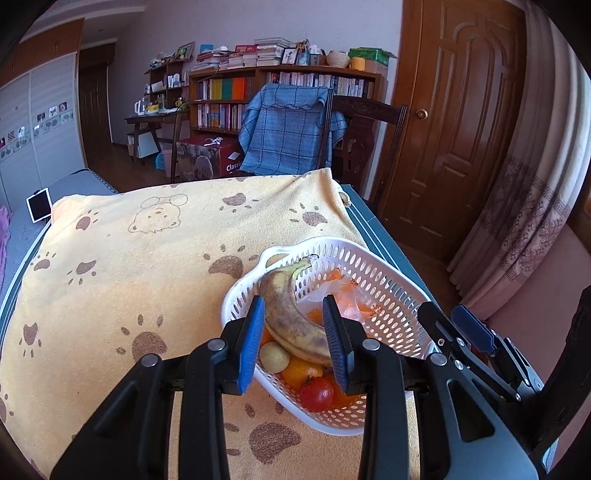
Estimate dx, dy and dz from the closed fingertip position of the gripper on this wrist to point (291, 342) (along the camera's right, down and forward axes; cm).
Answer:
(-0.1, 3.9, 2.7)

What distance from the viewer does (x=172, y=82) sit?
1691 mm

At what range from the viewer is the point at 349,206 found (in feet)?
1.476

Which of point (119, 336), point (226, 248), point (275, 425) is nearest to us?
point (275, 425)

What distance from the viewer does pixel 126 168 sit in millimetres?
2367

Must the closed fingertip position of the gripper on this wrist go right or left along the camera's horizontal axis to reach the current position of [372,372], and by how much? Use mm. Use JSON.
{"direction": "right", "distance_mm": 27}

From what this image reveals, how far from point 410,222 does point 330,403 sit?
155.2cm

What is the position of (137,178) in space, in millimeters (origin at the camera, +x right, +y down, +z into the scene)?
(-1845, -772, 2145)

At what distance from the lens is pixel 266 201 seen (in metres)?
0.405

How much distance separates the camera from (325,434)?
0.148 m

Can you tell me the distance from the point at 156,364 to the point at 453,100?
1.554m

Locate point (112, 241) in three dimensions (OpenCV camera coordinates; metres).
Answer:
(-0.295, -0.004, 0.285)

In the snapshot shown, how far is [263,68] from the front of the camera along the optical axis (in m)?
1.153

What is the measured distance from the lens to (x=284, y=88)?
3.483ft

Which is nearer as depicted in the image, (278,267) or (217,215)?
(278,267)

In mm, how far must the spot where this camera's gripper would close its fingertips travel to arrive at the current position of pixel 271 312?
48

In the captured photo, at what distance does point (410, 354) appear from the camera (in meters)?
0.171

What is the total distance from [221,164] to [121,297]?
132.2cm

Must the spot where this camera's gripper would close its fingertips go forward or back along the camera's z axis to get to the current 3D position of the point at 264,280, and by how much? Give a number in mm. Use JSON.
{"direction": "forward", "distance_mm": 64}

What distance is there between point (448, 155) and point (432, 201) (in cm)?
32.9

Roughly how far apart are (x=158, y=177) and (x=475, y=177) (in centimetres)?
289.2

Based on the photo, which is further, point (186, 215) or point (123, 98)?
point (123, 98)

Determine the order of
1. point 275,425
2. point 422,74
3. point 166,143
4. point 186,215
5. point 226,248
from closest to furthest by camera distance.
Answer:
point 275,425
point 226,248
point 186,215
point 422,74
point 166,143

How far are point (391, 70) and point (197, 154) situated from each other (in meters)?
1.413

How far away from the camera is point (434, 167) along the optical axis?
117.6cm

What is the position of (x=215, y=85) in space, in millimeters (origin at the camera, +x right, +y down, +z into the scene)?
(-654, -1325, 1493)

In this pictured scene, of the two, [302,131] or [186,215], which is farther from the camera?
[302,131]
